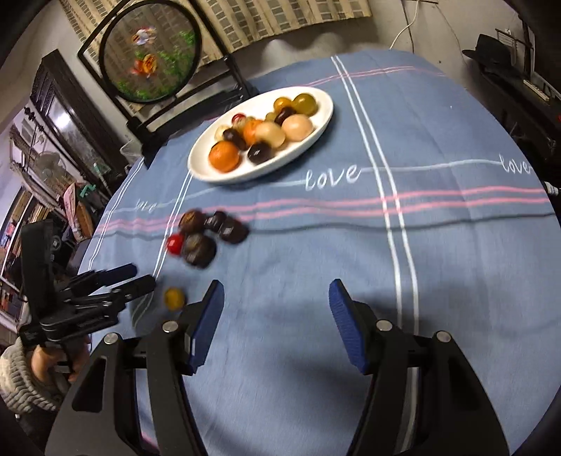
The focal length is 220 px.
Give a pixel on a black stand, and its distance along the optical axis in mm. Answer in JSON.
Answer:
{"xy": [151, 67], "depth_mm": 342}

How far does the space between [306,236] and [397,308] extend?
10.6 centimetres

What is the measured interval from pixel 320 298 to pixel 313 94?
0.32 metres

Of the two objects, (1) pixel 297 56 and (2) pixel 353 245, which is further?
(1) pixel 297 56

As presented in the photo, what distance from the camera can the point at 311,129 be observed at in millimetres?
274

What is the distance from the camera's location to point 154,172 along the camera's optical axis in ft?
1.51

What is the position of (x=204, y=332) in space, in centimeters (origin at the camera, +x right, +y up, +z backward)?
(-3.1, -4.4, -8.1)

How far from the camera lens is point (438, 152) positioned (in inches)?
7.19

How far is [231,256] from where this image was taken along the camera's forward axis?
235mm

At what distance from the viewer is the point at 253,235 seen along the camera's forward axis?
237 millimetres

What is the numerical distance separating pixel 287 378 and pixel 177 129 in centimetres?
61.2

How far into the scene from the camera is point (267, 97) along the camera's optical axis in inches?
14.86

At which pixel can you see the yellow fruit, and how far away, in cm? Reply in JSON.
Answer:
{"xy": [175, 297], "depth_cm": 21.5}

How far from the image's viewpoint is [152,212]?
36.4 cm

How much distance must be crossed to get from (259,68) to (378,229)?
110.7cm

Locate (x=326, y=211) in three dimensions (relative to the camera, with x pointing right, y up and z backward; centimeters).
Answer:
(4.9, 1.7, -21.0)

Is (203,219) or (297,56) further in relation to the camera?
(297,56)

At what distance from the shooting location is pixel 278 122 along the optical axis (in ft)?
0.98

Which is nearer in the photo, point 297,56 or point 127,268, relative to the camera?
point 127,268
